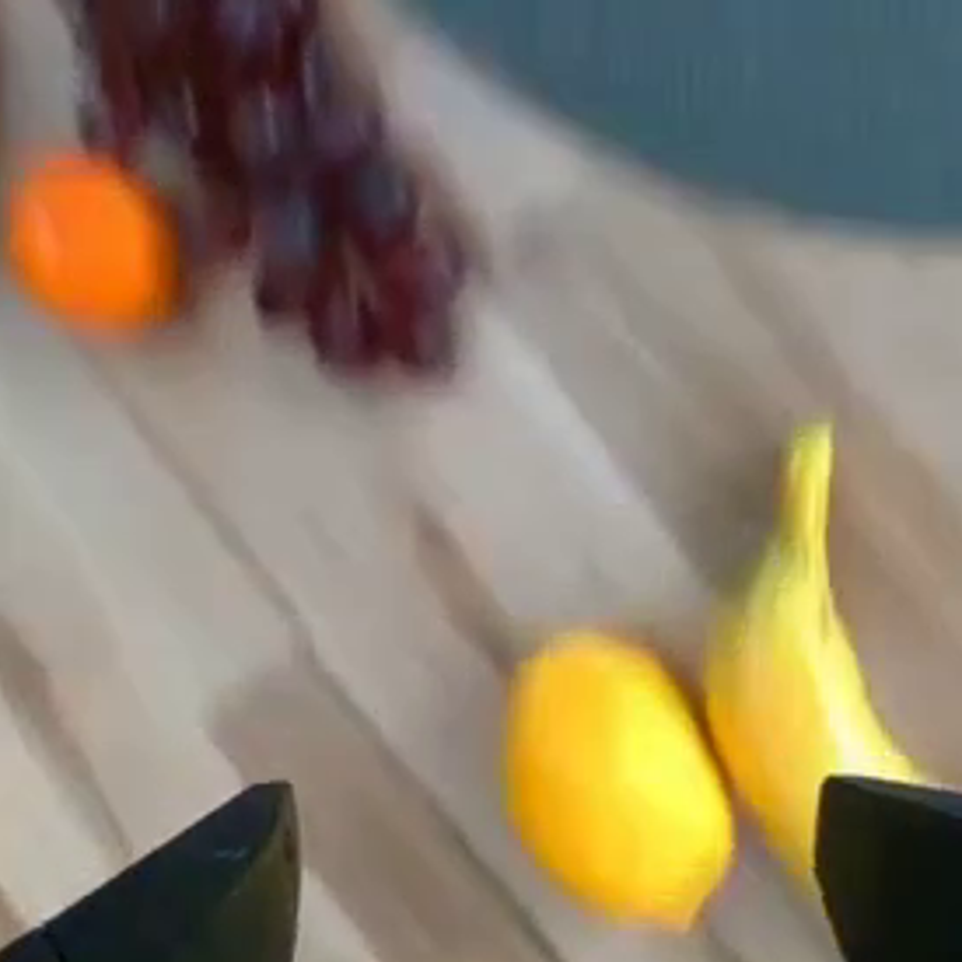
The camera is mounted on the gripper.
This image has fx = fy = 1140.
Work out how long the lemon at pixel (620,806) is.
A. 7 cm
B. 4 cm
A
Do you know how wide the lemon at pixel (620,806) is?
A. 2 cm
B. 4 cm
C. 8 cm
B
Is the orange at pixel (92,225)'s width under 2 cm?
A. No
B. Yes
A
